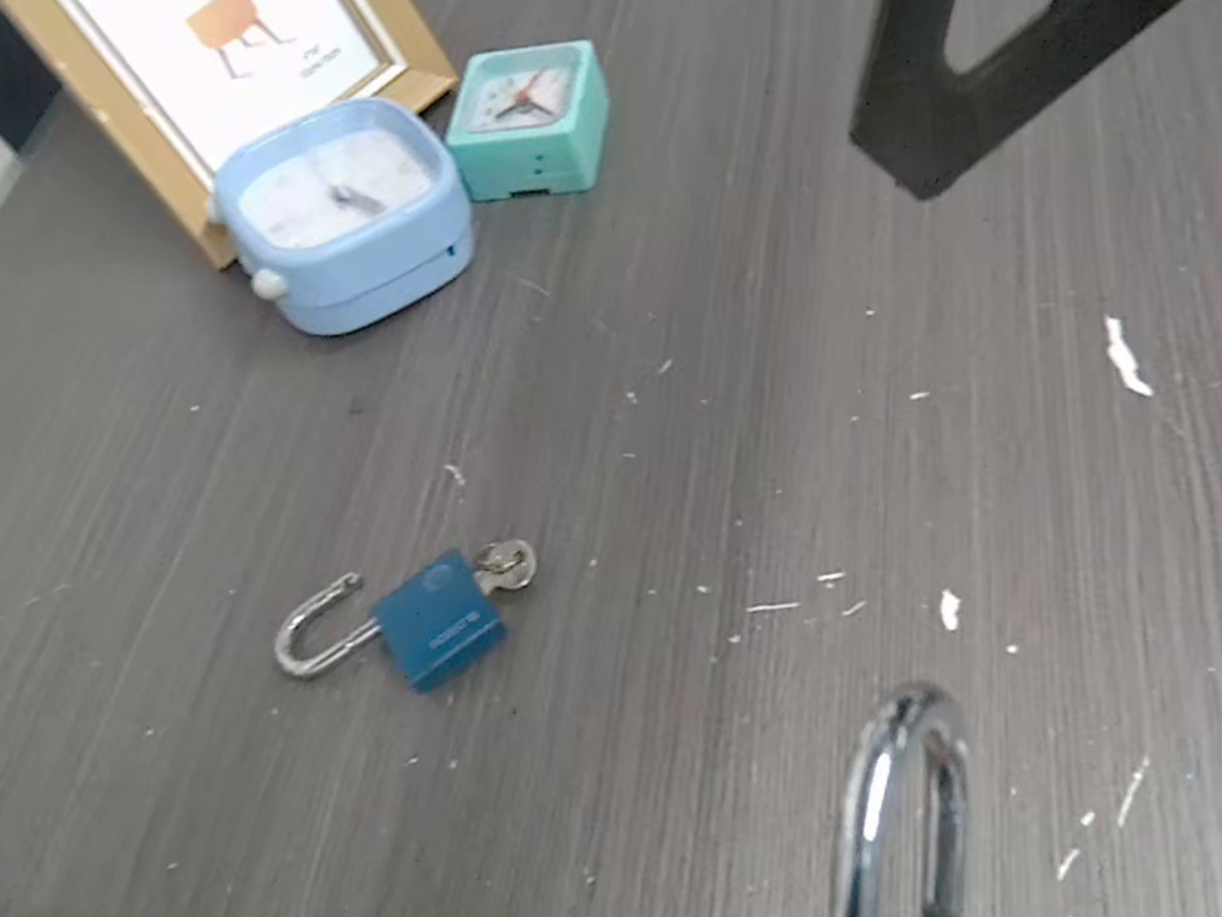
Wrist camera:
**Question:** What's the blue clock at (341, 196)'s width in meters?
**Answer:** 0.092 meters

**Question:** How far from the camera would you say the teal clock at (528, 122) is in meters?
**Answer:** 0.431 meters

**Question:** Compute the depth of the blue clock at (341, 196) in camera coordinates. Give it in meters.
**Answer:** 0.418 meters

